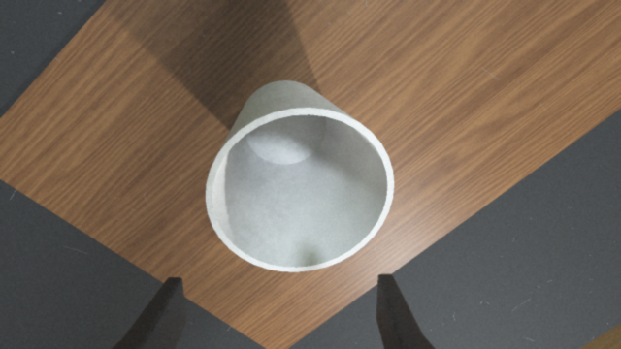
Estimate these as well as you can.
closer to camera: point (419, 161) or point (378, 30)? Point (378, 30).
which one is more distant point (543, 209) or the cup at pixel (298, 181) Point (543, 209).
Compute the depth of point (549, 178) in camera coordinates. 32.5 centimeters.
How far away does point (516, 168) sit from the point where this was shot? 31.3 centimeters.
